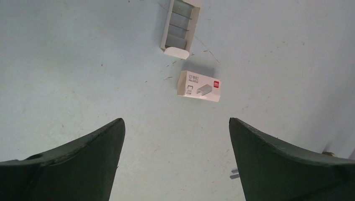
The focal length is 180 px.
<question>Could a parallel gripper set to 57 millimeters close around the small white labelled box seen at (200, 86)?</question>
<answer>yes</answer>
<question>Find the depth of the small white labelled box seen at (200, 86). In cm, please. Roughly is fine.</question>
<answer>22</answer>
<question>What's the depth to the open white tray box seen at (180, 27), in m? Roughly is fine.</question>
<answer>0.20</answer>
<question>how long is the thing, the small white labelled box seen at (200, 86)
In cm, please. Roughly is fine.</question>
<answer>6</answer>
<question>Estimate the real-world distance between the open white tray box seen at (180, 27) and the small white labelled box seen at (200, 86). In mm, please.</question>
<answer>70</answer>
